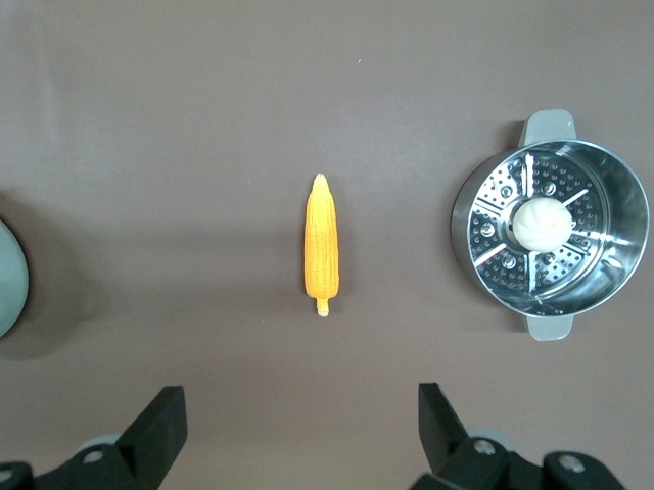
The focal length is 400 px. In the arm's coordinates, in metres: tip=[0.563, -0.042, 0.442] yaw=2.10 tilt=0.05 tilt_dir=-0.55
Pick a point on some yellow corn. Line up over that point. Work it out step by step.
Yellow corn: pixel (321, 235)
Spot straight below the gripper: (331, 249)
Gap right in the picture ≈ -0.013 m
Gap up in the picture ≈ 0.021 m
Picture right, in the arm's axes = (cos(yaw), sin(yaw)) = (cos(2.10), sin(2.10)) = (-0.505, 0.863)
Picture up, in the arm's axes = (-sin(yaw), cos(yaw)) = (-0.863, -0.505)
Move = gap right × picture right + gap up × picture up = -0.013 × (-0.505, 0.863) + 0.021 × (-0.863, -0.505) = (-0.012, -0.022) m
Goal = tip + move = (0.563, -0.042) + (-0.012, -0.022) = (0.551, -0.064) m
Length of the move = √((-0.012)² + (-0.022)²) = 0.025 m
Lined up already (within 0.02 m)? 0.025 ≥ 0.02, so no
